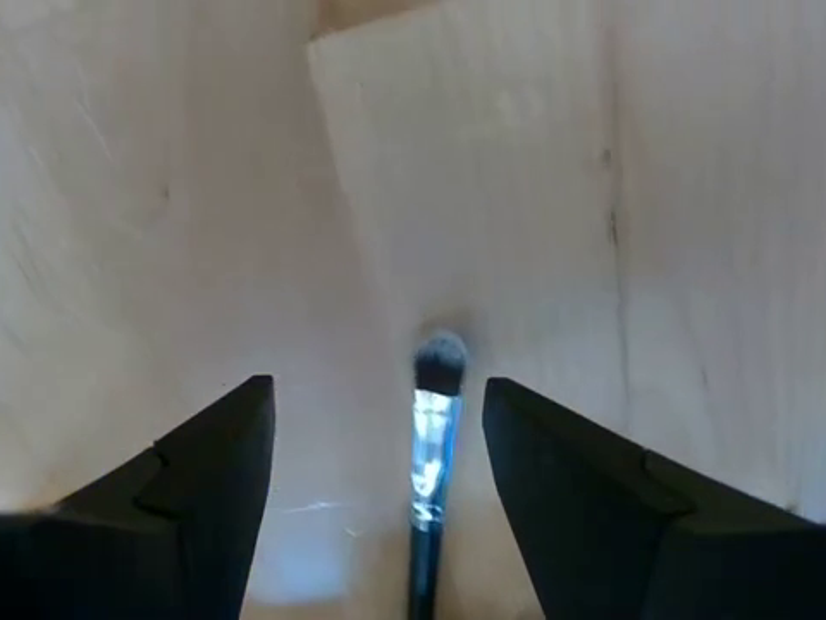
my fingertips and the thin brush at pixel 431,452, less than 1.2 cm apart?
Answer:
No
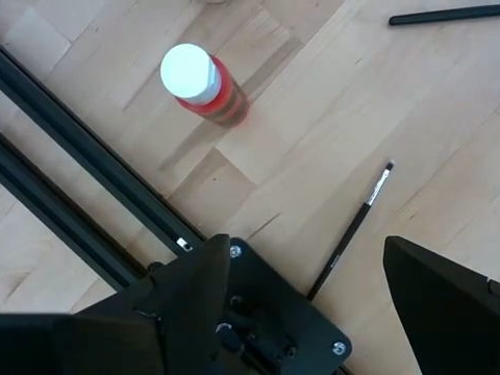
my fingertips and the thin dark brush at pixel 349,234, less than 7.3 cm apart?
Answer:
No
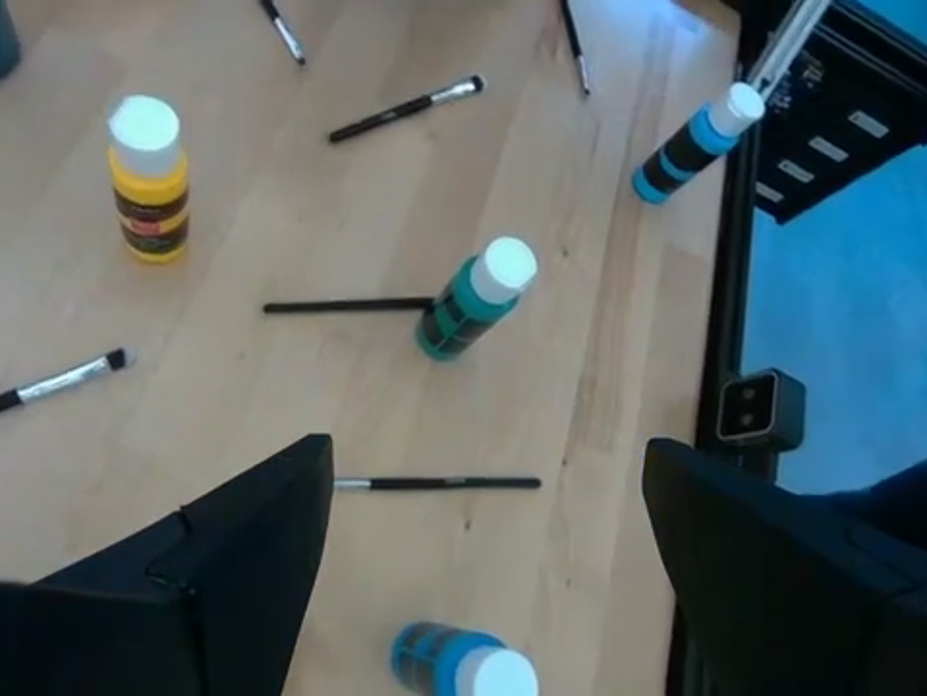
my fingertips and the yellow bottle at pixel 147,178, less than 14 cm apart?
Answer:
No
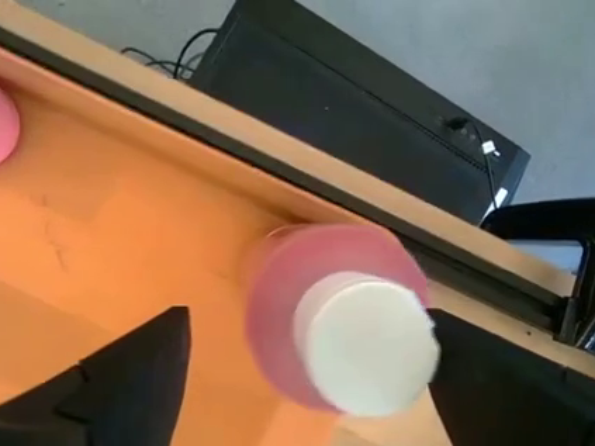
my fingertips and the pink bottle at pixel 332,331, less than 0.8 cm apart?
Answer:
No
